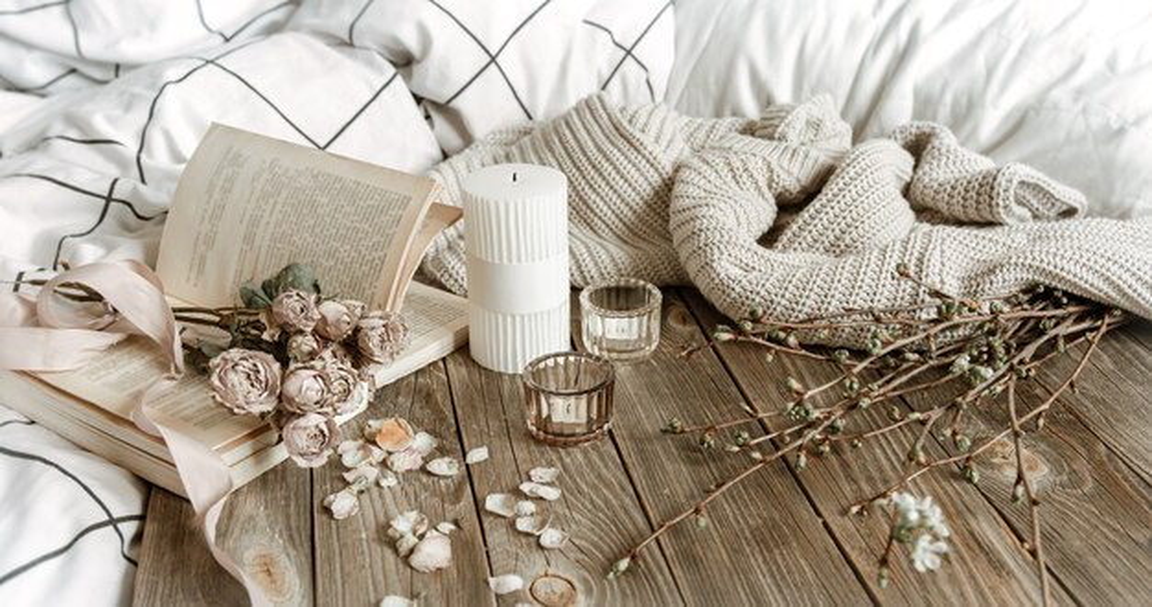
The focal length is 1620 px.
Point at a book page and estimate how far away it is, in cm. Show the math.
Pixel: (286, 221)
Edges: (168, 221), (422, 217)
Apparent span = √((422 − 168)² + (221 − 217)²) = 254 px
Real span ≈ 17.6 cm
Depth = focal length × real span ÷ apparent span = 1620 × 17.6 ÷ 254 = 112.3 cm
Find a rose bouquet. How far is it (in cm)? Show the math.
Pixel: (297, 357)
Edges: (177, 319), (372, 376)
Apparent span = √((372 − 177)² + (376 − 319)²) = 203 px
Real span ≈ 12.6 cm
Depth = focal length × real span ÷ apparent span = 1620 × 12.6 ÷ 203 = 100.6 cm
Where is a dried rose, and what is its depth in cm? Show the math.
Pixel: (245, 381)
Edges: (208, 363), (278, 396)
Apparent span = √((278 − 208)² + (396 − 363)²) = 77 px
Real span ≈ 4.6 cm
Depth = focal length × real span ÷ apparent span = 1620 × 4.6 ÷ 77 = 96.8 cm
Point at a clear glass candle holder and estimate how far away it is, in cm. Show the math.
Pixel: (569, 398)
Edges: (552, 444), (584, 354)
Apparent span = √((584 − 552)² + (444 − 354)²) = 96 px
Real span ≈ 6.1 cm
Depth = focal length × real span ÷ apparent span = 1620 × 6.1 ÷ 96 = 102.9 cm
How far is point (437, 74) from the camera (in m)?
1.34
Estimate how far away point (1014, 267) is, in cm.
110.3
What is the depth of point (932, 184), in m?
1.22
